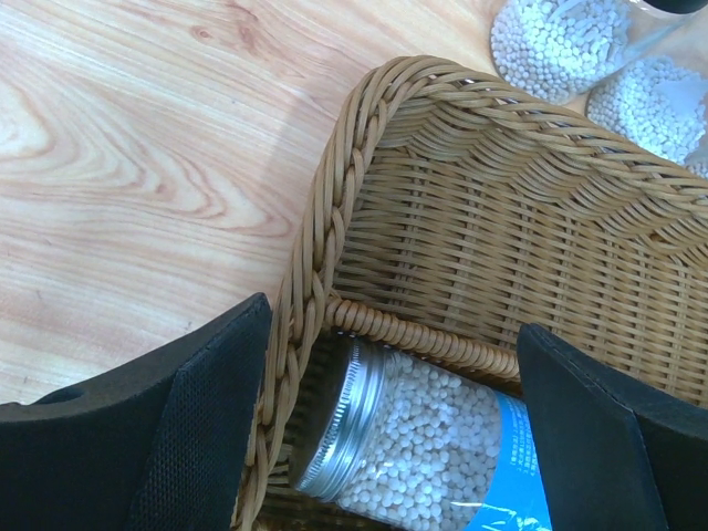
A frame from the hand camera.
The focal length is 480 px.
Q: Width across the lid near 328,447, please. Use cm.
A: 2.0 cm, roughly.
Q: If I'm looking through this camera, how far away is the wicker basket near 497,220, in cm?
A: I'd estimate 23.7 cm.
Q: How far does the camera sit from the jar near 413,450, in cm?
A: It's roughly 15.6 cm from the lens.
